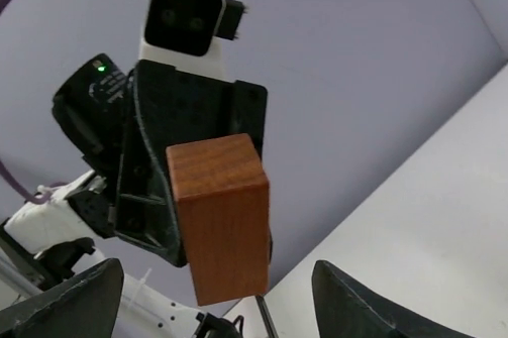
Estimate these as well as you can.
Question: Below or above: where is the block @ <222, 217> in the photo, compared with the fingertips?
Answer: above

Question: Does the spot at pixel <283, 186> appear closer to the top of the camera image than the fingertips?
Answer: yes

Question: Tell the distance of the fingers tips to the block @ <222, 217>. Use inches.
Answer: 1.0 inches

